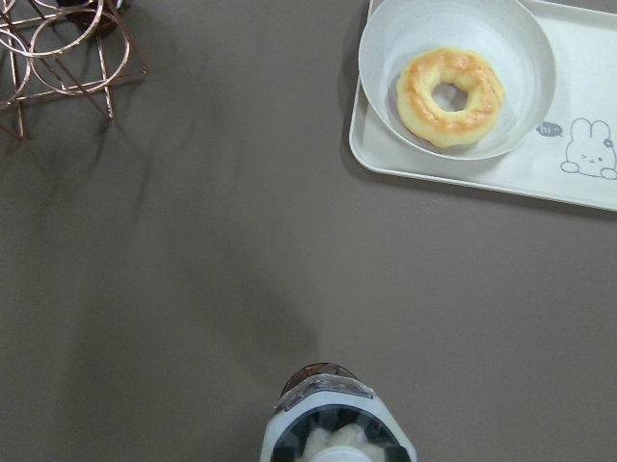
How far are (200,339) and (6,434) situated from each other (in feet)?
0.594

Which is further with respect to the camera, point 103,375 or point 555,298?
point 555,298

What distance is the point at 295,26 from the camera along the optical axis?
47.3cm

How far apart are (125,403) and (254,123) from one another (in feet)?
0.938

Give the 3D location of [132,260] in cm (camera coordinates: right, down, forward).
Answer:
(-16.4, 2.5, 41.7)

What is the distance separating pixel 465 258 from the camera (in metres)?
0.428

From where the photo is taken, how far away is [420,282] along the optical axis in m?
0.422

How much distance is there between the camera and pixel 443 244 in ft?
1.412

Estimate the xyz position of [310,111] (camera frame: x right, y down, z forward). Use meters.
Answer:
(0.002, -0.124, 0.453)

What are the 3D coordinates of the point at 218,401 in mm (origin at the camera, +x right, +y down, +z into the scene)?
(-80, 148, 394)

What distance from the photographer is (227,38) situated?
1.533ft

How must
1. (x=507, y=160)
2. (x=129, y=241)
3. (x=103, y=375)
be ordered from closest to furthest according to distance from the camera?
(x=103, y=375), (x=129, y=241), (x=507, y=160)

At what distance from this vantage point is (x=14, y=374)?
1.287 ft

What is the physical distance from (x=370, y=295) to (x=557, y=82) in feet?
0.991

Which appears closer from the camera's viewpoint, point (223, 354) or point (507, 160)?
point (223, 354)

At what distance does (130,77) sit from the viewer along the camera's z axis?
0.455 m

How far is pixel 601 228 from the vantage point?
43.9 cm

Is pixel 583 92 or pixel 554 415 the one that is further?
pixel 583 92

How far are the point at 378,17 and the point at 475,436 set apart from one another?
16.01 inches

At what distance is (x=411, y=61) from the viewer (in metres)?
0.437

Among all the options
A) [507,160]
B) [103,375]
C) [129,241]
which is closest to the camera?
[103,375]

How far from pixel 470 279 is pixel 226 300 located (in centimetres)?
23.0

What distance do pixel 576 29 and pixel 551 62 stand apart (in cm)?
7.6
